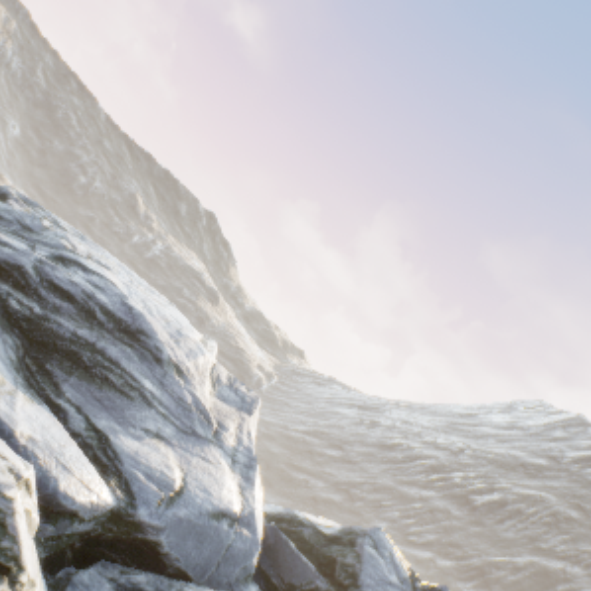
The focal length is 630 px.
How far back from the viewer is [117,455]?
14.7 metres

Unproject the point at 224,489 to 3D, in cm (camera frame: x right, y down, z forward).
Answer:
(-209, 532, 1722)

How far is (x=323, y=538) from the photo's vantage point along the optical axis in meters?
23.3

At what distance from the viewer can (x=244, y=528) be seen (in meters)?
17.0

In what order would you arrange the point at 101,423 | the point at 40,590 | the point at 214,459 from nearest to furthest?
the point at 40,590
the point at 101,423
the point at 214,459

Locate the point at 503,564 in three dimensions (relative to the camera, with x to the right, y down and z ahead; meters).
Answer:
(24.52, 33.12, 82.56)

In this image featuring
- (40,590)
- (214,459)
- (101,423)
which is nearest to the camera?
(40,590)

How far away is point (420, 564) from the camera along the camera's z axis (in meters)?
77.9

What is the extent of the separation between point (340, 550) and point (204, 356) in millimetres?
8090

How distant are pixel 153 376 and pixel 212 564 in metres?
5.59

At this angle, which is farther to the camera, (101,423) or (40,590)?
(101,423)

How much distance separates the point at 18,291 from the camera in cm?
1694

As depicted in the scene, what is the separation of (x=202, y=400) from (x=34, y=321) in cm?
595

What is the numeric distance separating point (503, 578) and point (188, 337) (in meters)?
72.4

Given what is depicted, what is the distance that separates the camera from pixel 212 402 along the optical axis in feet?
67.6

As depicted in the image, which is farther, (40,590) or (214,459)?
(214,459)

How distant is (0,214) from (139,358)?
7.23 meters

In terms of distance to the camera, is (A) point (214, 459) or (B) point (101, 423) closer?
(B) point (101, 423)

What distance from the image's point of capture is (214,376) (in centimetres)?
2207

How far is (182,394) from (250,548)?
4.86m

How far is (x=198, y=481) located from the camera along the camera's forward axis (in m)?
16.6

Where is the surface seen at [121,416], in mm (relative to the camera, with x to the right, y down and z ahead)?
(-4789, 3261, 16512)

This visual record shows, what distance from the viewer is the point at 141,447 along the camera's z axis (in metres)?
15.9
